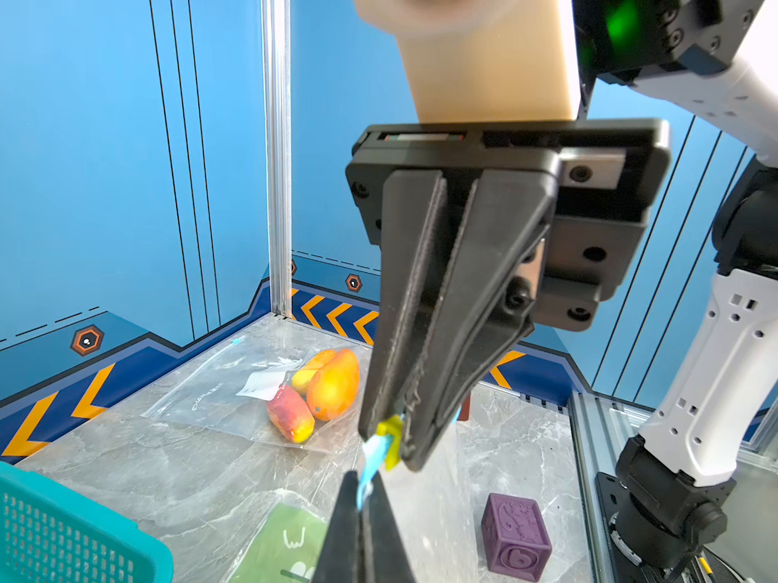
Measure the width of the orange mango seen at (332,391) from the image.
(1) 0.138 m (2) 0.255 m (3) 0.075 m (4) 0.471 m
3
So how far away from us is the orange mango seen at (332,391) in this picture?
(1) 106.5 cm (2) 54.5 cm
2
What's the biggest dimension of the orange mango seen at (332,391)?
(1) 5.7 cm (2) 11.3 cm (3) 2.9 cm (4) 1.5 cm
2
